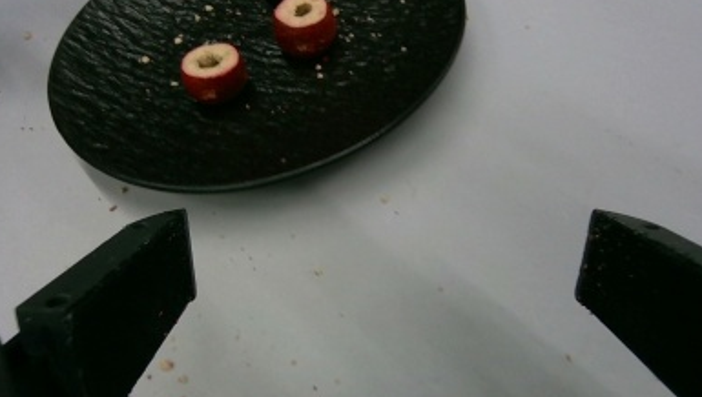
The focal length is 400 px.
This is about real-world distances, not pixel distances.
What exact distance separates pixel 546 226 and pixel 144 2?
245 mm

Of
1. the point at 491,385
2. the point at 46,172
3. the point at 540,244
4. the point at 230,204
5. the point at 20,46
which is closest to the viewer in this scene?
the point at 491,385

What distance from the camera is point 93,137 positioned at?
0.171 metres

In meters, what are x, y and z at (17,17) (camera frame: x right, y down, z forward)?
(-0.229, -0.125, 0.266)

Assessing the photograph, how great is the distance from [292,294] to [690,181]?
157 mm

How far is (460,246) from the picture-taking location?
0.149 metres

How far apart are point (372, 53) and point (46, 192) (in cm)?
16.8

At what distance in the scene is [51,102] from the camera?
0.182 metres

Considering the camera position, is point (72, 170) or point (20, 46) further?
point (20, 46)

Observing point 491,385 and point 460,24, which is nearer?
point 491,385

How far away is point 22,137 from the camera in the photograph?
20.5cm

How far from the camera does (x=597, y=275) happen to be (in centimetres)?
8.2

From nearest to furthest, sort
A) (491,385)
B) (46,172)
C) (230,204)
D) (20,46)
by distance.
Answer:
(491,385) → (230,204) → (46,172) → (20,46)

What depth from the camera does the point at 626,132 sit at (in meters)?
0.166

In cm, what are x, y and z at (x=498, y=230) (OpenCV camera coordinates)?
(5.6, 1.2, 15.0)

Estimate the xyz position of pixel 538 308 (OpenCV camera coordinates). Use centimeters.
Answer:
(6.3, 3.7, 13.4)

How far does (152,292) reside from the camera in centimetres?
7.3

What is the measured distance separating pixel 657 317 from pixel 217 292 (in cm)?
13.2

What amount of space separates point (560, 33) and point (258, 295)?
0.633ft

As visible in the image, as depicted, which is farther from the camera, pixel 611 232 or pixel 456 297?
pixel 456 297

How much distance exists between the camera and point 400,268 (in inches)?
5.79

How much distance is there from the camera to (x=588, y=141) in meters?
0.166
